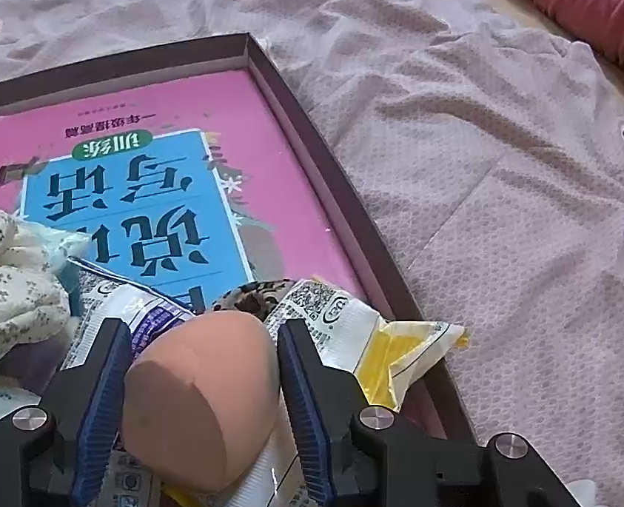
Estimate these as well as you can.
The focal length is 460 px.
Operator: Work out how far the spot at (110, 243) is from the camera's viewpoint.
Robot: 0.212m.
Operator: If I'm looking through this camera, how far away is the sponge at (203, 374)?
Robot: 0.100m.
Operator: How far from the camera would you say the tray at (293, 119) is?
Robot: 0.258m.
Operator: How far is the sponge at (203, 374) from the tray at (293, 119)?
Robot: 0.191m.
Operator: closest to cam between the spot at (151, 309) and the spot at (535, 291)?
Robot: The spot at (151, 309).
